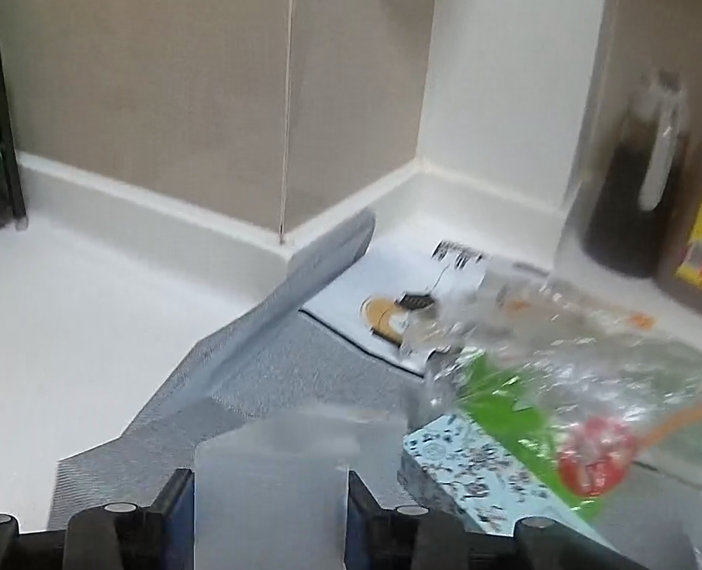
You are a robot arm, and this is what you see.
- farther target (pixel (333, 150), pixel (548, 329)): Pixel (333, 150)
- farther object (pixel (638, 528) | pixel (373, 164)): Pixel (373, 164)
- depth to pixel (399, 223): 525 millimeters
- depth excess of pixel (506, 29) over pixel (46, 0): 74 millimeters
